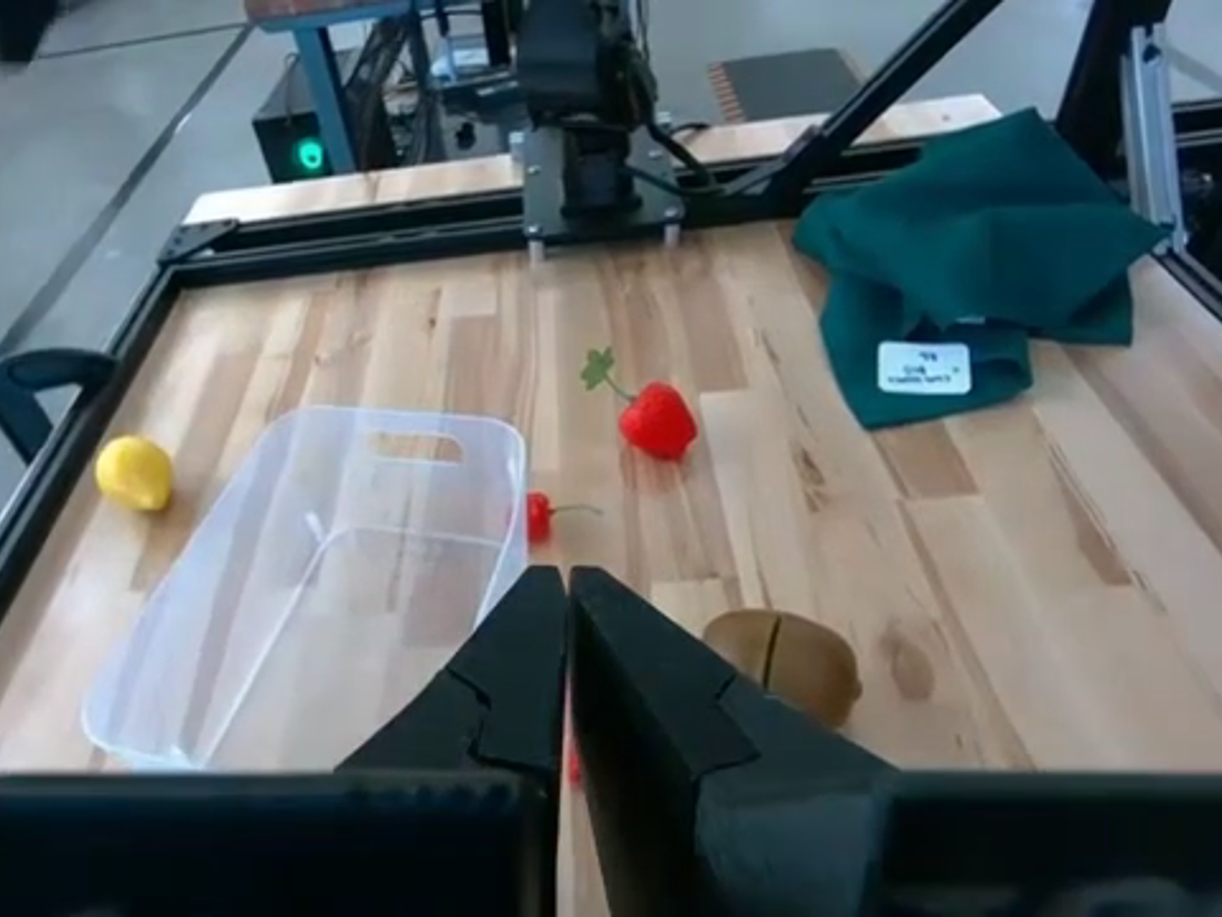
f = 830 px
### width of the yellow lemon?
About 0.046 m

### Before I do anything, I need to know how wide the dark green cloth @ (991, 238) is.
About 0.197 m

### Which of the brown kiwi or the yellow lemon is the shorter distance from the camera?
The brown kiwi

### So how far away from us is the red strawberry @ (658, 421) in this picture?
About 0.473 m

